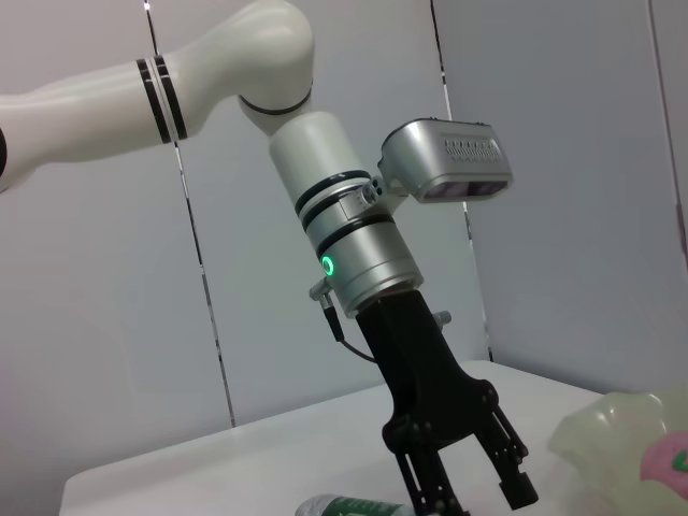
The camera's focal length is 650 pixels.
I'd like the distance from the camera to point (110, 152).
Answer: approximately 460 mm
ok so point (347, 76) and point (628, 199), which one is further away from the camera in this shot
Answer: point (347, 76)
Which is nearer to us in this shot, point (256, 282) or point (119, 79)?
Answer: point (119, 79)
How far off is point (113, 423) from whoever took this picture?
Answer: approximately 847 mm
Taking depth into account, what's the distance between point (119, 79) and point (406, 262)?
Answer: approximately 230 mm
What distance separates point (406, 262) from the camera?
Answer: approximately 426 mm
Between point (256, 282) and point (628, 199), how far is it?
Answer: approximately 482 mm
